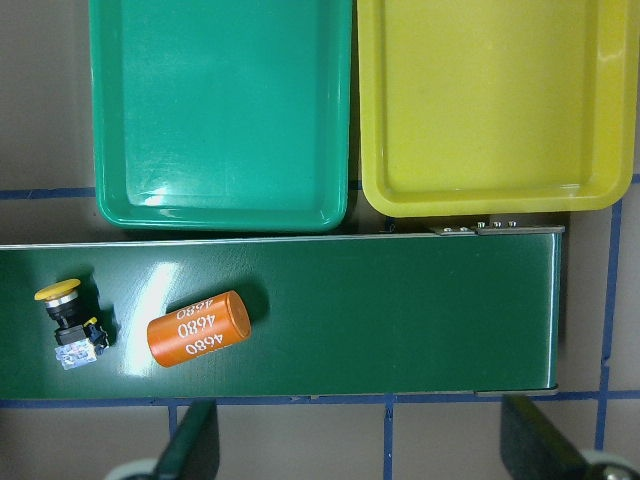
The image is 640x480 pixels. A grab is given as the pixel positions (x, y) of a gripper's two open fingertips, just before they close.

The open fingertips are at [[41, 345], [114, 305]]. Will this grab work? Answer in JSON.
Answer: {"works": true}

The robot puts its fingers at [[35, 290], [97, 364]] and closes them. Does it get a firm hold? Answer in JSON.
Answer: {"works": true}

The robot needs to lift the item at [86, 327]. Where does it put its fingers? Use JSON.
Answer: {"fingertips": [[48, 332], [101, 303]]}

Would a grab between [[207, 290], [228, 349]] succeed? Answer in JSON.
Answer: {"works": true}

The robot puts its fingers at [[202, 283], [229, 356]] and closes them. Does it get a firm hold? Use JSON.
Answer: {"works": true}

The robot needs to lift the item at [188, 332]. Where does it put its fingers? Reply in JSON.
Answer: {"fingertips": [[186, 292], [216, 358]]}

